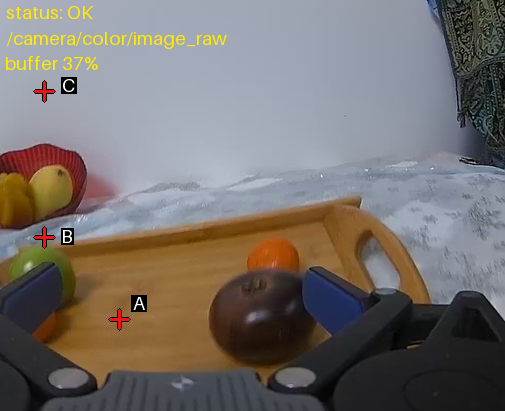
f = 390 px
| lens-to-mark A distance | 11 inches. |
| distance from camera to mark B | 18 inches. |
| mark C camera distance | 26 inches. |
